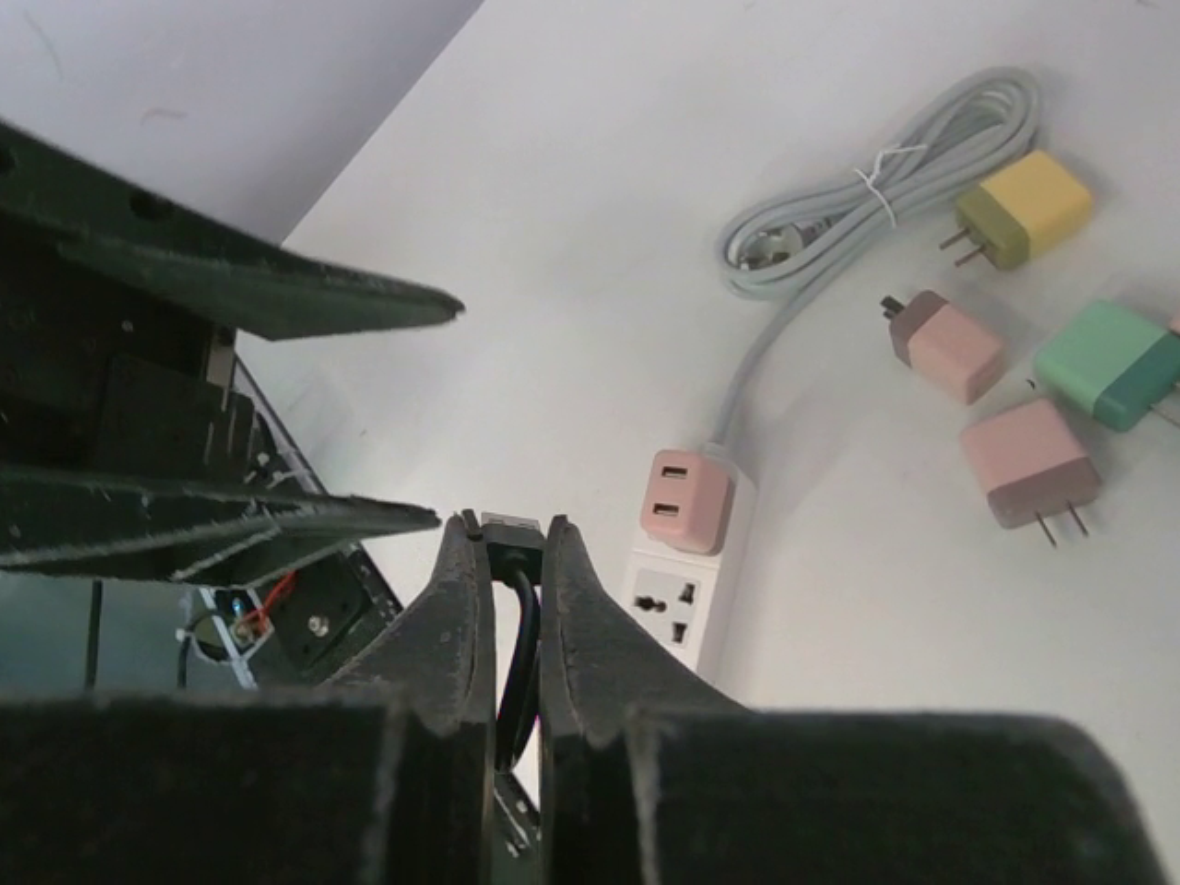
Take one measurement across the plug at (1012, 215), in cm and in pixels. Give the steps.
Actual size ≈ 4.4 cm
Edges: (990, 178), (1037, 254)
Size in the image = √((1037 - 990)² + (254 - 178)²) = 89 px
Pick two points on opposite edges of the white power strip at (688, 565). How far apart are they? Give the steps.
Actual size ≈ 5.4 cm
Edges: (631, 553), (738, 577)
Size in the image = √((738 - 631)² + (577 - 553)²) = 110 px
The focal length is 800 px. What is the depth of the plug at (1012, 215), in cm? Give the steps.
Distance from the camera = focal length × actual size / size in the image = 800 × 4.4 / 89 = 39.6 cm
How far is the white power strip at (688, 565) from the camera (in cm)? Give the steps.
Distance from the camera = focal length × actual size / size in the image = 800 × 5.4 / 110 = 39.3 cm
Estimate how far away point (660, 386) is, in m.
0.473
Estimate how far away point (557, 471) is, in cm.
48.9
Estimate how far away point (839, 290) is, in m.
0.436
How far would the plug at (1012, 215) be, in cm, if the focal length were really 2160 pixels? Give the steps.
Distance from the camera = focal length × actual size / size in the image = 2160 × 4.4 / 89 = 106.8 cm
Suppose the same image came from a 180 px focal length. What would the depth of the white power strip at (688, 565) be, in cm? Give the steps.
Distance from the camera = focal length × actual size / size in the image = 180 × 5.4 / 110 = 8.8 cm
